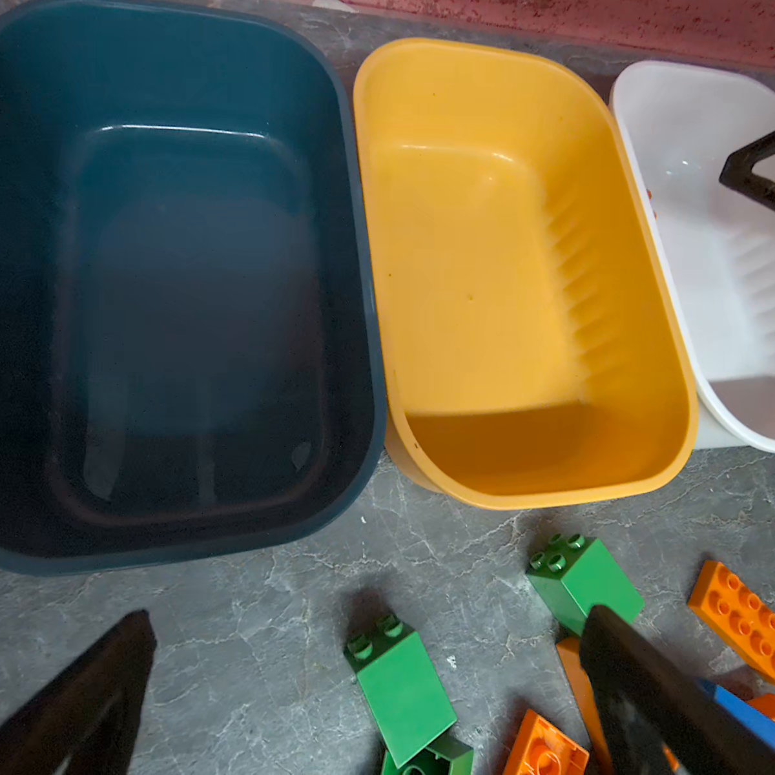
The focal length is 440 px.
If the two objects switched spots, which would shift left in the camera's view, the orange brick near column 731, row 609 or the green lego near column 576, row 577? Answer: the orange brick
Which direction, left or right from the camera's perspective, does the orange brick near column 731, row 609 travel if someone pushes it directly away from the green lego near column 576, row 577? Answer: right
